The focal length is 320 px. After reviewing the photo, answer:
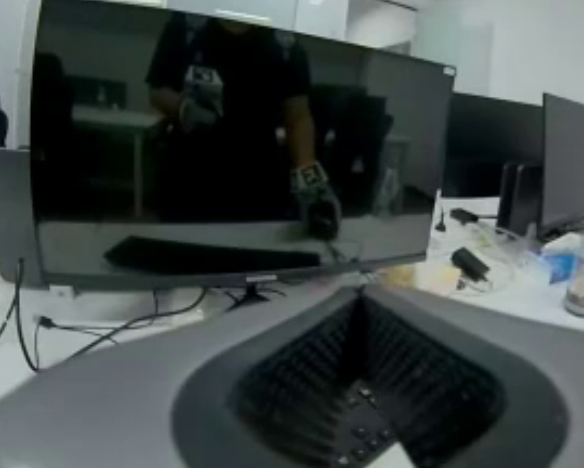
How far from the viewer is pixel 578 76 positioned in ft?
5.382

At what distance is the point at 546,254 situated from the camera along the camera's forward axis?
0.687 meters

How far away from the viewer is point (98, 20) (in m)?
0.297

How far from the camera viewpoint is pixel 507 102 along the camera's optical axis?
3.141ft

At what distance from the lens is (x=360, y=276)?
0.716 meters

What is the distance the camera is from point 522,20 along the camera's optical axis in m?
1.943

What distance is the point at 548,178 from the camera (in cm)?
67.0

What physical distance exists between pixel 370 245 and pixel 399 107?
0.233 metres

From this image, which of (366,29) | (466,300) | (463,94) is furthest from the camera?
(366,29)

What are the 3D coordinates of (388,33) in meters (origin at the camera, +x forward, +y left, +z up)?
(2.819, -0.976, 2.049)

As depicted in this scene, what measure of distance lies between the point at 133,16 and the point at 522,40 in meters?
3.055

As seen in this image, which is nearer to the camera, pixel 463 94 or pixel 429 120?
pixel 429 120

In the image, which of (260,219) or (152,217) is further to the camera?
(260,219)

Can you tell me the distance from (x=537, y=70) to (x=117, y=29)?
2.928m

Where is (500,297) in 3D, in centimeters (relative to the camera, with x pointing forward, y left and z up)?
(64.6, -44.3, -16.4)

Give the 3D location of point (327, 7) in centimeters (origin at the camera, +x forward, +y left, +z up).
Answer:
(249.1, -28.0, 206.2)

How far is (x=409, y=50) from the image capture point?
2942 millimetres

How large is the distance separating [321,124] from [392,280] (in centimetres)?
39.1

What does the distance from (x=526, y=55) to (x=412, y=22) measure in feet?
4.498

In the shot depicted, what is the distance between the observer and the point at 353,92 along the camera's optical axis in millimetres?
420

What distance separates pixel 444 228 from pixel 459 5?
8.392 feet

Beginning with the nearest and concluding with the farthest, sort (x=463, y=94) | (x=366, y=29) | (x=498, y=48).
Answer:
1. (x=463, y=94)
2. (x=498, y=48)
3. (x=366, y=29)

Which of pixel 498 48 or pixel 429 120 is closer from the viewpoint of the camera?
pixel 429 120
